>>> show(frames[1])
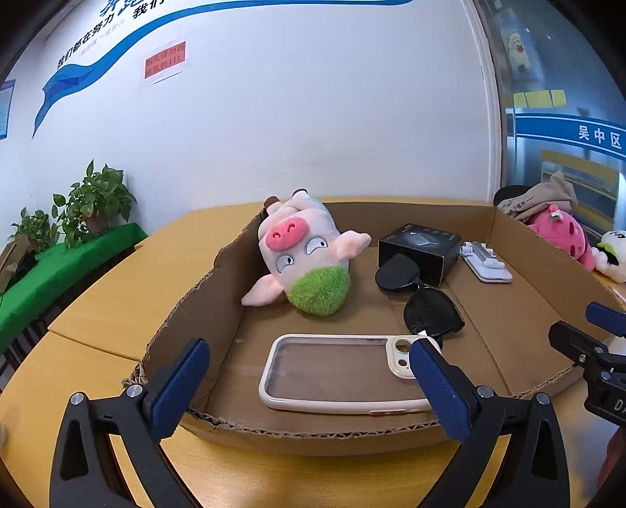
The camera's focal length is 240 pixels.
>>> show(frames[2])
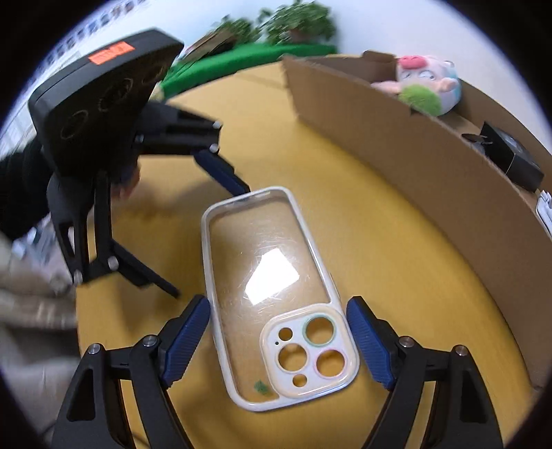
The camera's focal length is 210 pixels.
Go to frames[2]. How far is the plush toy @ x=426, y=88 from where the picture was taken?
The distance from the camera to the plush toy @ x=426, y=88 comes out to 16.8 centimetres.
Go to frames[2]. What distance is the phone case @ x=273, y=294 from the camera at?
The depth of the phone case @ x=273, y=294 is 13.5 centimetres.
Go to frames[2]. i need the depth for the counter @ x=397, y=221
The counter @ x=397, y=221 lies at roughly 15.1 centimetres from the camera.
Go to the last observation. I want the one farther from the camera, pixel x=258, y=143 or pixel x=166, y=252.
Between pixel x=258, y=143 and pixel x=166, y=252, the greater distance from the camera belongs to pixel x=258, y=143.
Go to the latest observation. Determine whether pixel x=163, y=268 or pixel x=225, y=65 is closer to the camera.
Of pixel x=163, y=268 and pixel x=225, y=65, the one in front from the camera's view is pixel x=163, y=268.
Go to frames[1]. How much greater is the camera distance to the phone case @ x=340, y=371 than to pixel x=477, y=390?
How much farther the phone case @ x=340, y=371 is than pixel x=477, y=390 from the camera: 12.7 centimetres.
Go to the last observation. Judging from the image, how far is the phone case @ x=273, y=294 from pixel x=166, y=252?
The direct distance between the phone case @ x=273, y=294 and pixel x=166, y=252 works out to 10.1 centimetres.
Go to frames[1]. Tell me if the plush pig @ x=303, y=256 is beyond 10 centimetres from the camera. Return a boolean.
true
